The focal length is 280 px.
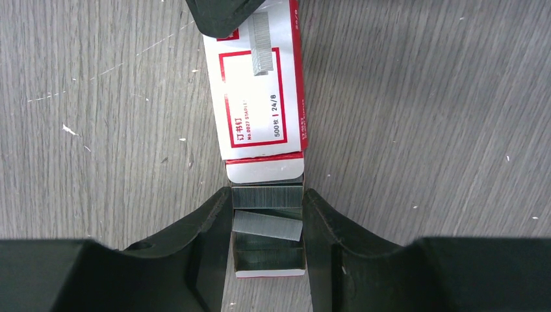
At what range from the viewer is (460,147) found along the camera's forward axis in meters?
0.147

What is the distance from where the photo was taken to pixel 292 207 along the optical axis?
0.143 metres

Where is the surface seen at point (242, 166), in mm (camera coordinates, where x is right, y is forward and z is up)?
(-14, 134, -3)

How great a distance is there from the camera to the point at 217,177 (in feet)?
0.489

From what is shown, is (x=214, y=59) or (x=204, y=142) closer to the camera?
(x=214, y=59)

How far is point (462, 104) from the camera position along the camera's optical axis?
14.1 cm

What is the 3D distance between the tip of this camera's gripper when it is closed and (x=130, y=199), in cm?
7.4

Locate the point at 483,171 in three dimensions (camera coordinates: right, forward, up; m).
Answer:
(0.114, 0.150, -0.007)

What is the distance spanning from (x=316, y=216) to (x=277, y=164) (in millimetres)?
40

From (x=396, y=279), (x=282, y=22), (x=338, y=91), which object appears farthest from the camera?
(x=338, y=91)

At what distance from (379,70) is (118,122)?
13.2 centimetres

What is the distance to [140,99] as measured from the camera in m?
0.138

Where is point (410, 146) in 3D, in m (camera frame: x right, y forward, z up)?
(0.072, 0.146, 0.007)

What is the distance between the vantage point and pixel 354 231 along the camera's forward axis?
8.6 centimetres

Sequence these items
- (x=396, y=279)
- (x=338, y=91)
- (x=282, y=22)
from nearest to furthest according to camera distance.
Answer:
(x=396, y=279)
(x=282, y=22)
(x=338, y=91)

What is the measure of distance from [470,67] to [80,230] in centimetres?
22.2

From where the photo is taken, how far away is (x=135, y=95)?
0.137 m

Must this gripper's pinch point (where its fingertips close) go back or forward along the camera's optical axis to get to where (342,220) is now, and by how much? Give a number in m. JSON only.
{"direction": "back", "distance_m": 0.052}

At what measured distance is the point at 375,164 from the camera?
148 mm

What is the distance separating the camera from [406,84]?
13.8cm

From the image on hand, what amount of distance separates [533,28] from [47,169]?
0.252 metres

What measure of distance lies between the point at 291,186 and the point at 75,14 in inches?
5.07

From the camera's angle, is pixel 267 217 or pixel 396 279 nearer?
pixel 396 279

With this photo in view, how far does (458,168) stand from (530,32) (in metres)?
0.071

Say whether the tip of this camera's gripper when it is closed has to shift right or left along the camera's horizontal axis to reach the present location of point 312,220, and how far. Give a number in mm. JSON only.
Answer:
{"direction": "right", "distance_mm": 18}

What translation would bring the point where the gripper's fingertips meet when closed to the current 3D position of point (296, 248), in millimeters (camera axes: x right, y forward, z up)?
(16, 1, -30)

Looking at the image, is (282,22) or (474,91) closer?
(282,22)
